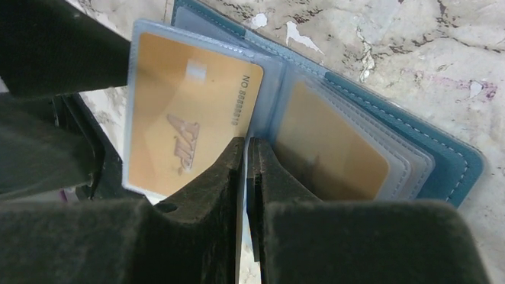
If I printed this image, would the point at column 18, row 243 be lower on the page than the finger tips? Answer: Yes.
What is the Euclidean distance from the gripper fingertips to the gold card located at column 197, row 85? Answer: Around 1.4 inches, I'd say.
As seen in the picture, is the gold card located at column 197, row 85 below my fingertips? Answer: No.
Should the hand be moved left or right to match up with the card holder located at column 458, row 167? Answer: Right, as far as I can tell.
